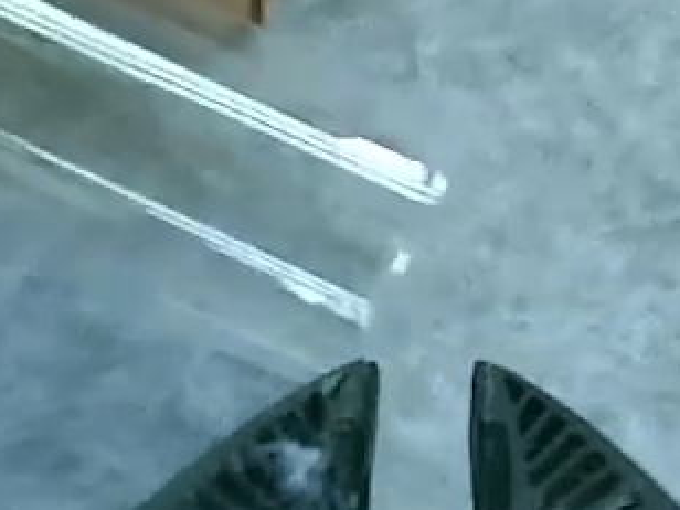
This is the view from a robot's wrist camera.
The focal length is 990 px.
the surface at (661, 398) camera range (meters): 0.158
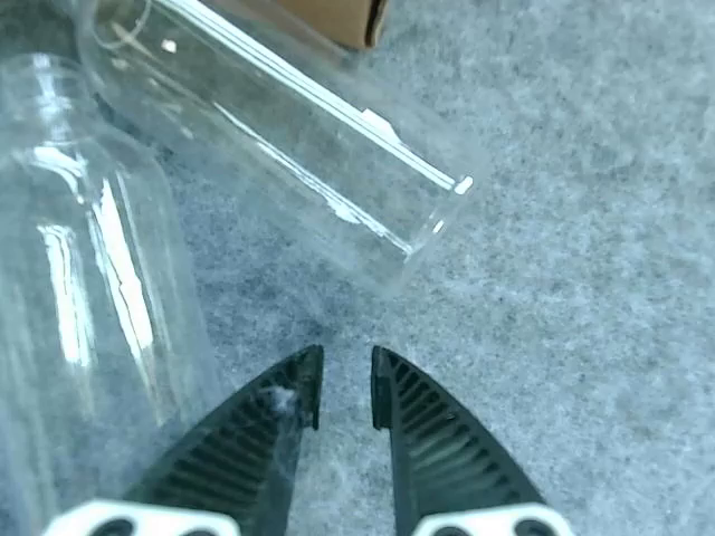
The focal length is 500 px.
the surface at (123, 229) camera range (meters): 0.127
